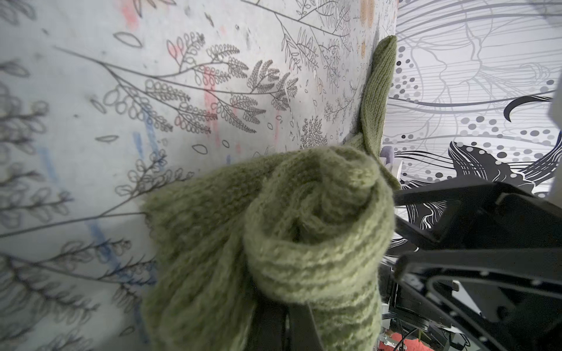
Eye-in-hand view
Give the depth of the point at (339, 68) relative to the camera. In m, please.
0.204
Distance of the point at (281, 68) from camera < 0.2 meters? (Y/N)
Y
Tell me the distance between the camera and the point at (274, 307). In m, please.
0.073
